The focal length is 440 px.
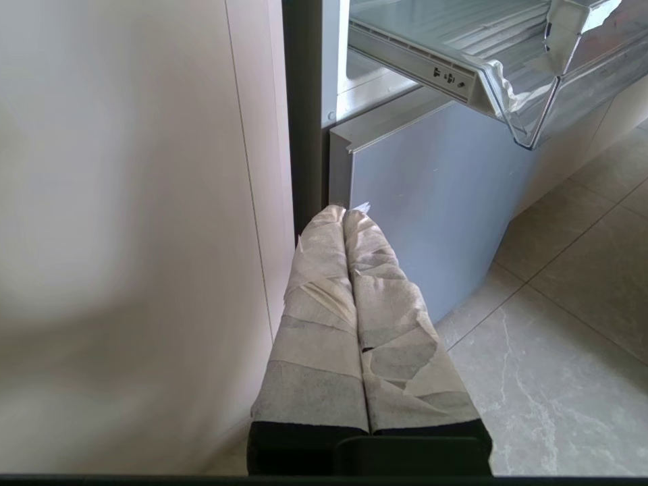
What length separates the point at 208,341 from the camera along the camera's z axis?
0.731 m

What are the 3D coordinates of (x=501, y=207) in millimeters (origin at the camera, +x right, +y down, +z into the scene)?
(415, -84, 1057)

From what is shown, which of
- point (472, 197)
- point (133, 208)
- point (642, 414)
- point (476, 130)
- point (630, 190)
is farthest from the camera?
point (630, 190)

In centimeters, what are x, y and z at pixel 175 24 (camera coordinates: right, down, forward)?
(-13.5, -19.8, 39.6)

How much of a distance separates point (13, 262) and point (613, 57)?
699 millimetres

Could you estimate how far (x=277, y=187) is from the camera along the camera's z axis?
2.046 feet

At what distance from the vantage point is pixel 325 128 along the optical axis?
586 millimetres

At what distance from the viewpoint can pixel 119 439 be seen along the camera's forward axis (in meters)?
0.730

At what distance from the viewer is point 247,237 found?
0.642m

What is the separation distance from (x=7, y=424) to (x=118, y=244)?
0.959 ft

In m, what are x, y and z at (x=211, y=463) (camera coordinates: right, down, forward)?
(-0.270, 0.526, 1.038)

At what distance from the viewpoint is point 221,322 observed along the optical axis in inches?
28.58

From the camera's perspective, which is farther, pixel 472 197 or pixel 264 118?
pixel 472 197

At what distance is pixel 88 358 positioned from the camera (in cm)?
57.0

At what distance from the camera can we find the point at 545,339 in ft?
4.255

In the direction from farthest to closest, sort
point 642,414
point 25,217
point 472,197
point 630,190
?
point 630,190
point 642,414
point 472,197
point 25,217

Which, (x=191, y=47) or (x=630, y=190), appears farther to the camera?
(x=630, y=190)

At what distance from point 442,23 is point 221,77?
0.376 m

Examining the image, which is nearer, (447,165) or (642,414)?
(447,165)

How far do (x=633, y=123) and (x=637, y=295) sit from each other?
0.953 metres

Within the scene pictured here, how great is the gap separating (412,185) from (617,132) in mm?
1629

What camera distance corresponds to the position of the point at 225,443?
1.033 m

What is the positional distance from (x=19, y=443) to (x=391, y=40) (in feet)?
2.335
